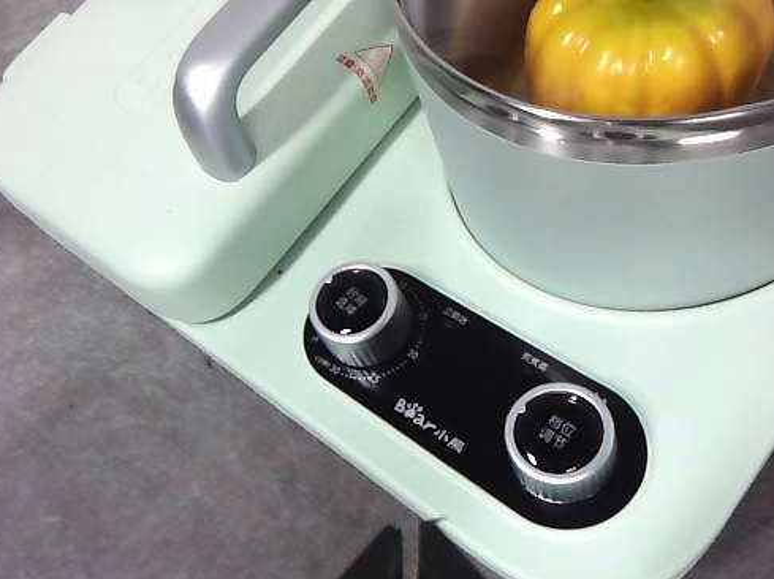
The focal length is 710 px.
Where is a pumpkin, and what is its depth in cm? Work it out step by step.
Position in the image: (649, 48)
Edge pixels: (524, 58), (770, 58)
Size in the image = 770 − 524 = 246 px
Physical size ≈ 8.0 cm
Depth = focal length × physical size ÷ size in the image = 710 × 8.0 ÷ 246 = 23.1 cm
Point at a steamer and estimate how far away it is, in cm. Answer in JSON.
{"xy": [679, 220], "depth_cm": 19.7}
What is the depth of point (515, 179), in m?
0.206
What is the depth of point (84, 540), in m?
0.324
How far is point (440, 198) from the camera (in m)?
0.283
